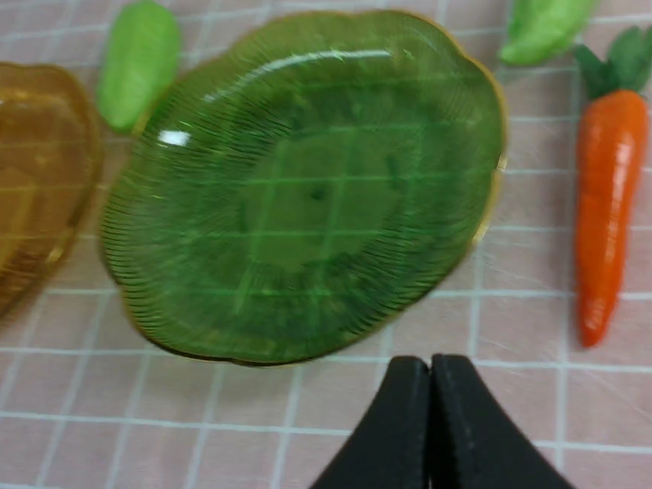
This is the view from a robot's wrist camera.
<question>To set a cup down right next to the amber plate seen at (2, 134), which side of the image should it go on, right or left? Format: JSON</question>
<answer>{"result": "left"}</answer>
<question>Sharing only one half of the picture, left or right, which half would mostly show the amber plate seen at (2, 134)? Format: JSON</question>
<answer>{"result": "left"}</answer>
